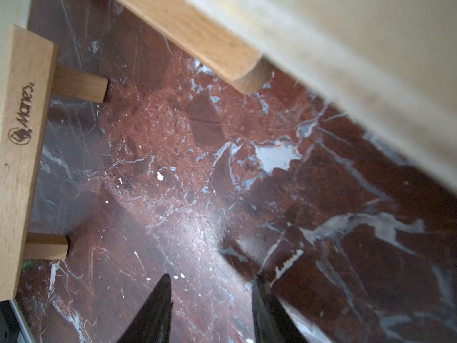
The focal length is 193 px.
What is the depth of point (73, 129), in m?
0.186
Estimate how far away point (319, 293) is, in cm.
9.1
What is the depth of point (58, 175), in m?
0.203
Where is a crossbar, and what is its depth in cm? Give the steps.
Position in the image: (19, 166)
Endpoints: (3, 300), (33, 33)
Span in pixels = sqrt((33 - 3)^2 + (300 - 33)^2) = 269 px
Actual span ≈ 18.7 cm
Depth = focal length * actual span / span in pixels = 193 * 18.7 / 269 = 13.4 cm
